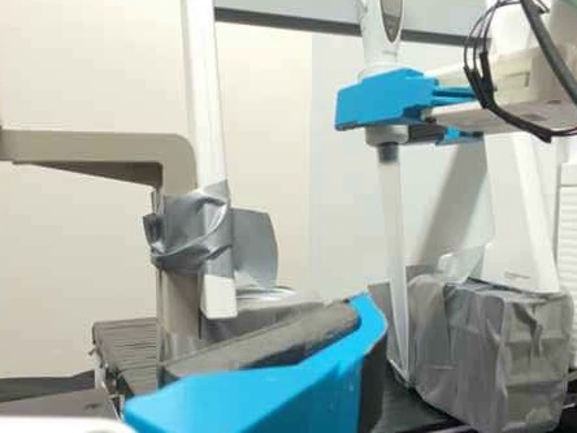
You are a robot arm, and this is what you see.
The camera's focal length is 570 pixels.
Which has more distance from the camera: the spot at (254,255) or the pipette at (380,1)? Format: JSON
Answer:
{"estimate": "pipette at (380,1)"}
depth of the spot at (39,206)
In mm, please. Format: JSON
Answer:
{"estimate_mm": 1069}
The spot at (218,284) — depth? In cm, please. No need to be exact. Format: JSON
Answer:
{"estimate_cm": 37}
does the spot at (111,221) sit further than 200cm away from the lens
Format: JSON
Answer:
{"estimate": false}
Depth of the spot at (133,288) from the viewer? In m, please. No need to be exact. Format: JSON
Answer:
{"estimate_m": 1.13}
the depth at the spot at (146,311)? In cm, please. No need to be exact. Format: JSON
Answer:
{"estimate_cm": 115}
